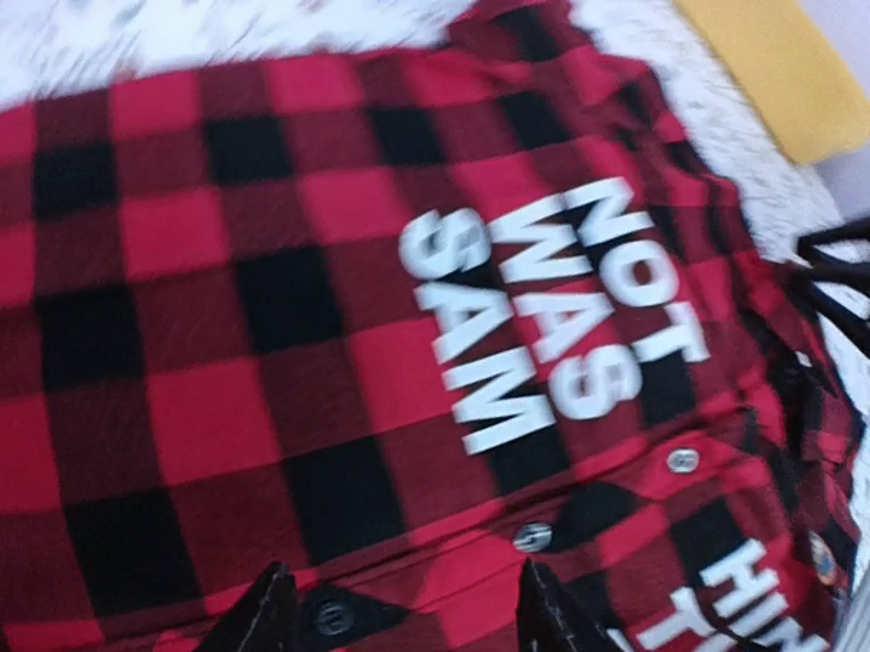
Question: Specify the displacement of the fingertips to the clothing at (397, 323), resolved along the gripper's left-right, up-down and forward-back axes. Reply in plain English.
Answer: Shift 0.4 centimetres left, 1.1 centimetres up and 11.0 centimetres forward.

